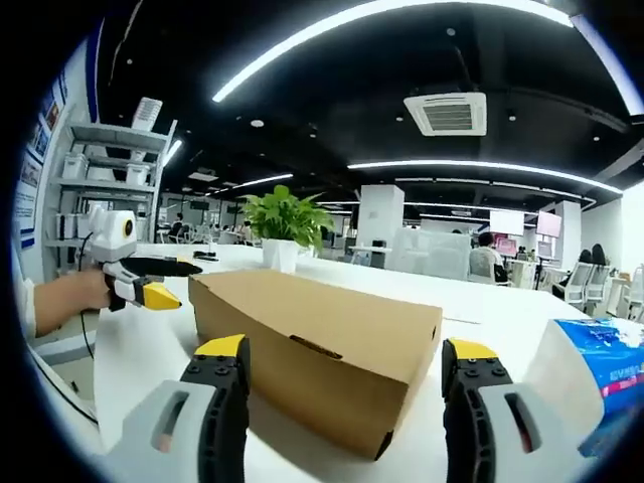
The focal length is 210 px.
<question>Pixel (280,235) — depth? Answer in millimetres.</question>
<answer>Estimated at 763 mm.</answer>
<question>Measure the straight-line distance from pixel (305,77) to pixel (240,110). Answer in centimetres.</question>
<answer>I'd say 123.3 cm.</answer>
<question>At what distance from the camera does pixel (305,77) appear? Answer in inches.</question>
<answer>Its depth is about 73.9 in.</answer>
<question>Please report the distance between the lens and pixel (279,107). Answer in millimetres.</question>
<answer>Somewhere near 2460 mm.</answer>
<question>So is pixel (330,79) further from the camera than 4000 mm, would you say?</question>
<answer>no</answer>
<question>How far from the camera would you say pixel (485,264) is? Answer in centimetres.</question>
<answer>I'd estimate 202.5 cm.</answer>
